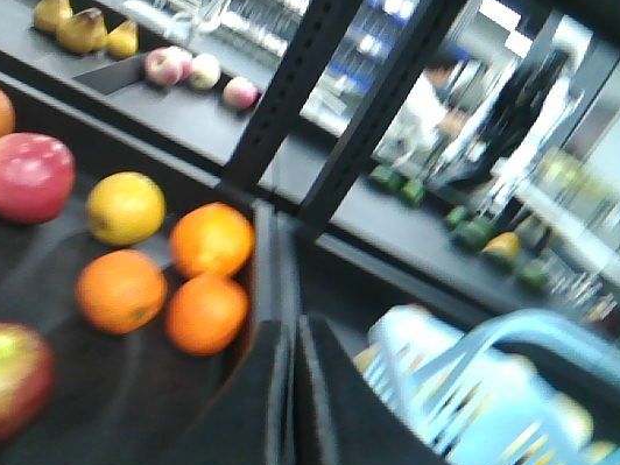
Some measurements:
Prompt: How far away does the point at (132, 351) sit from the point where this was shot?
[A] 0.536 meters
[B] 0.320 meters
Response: A

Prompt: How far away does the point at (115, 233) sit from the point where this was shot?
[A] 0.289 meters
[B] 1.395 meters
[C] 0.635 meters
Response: C

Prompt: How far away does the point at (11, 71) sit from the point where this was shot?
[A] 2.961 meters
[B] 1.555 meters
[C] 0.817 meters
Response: C

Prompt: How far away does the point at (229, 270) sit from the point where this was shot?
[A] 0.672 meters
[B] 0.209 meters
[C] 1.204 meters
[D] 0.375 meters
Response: A

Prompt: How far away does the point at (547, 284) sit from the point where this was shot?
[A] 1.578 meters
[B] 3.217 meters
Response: A

